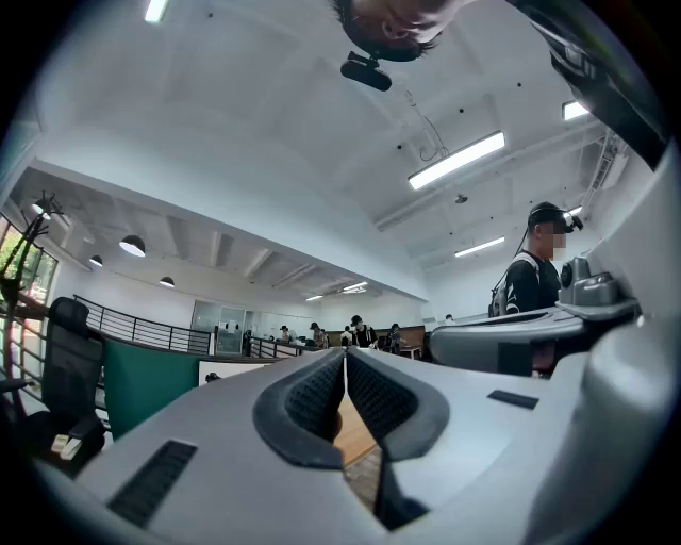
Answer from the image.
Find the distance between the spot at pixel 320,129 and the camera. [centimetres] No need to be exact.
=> 175
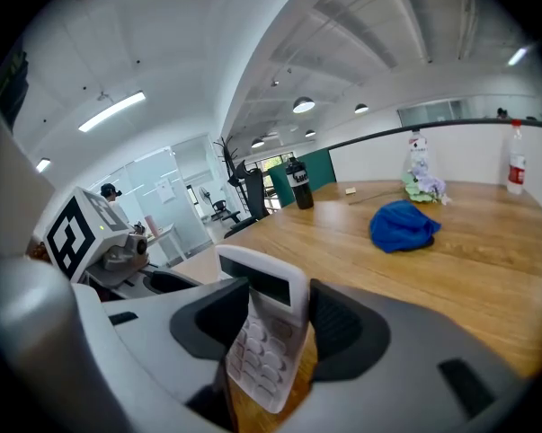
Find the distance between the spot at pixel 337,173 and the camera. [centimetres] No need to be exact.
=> 75
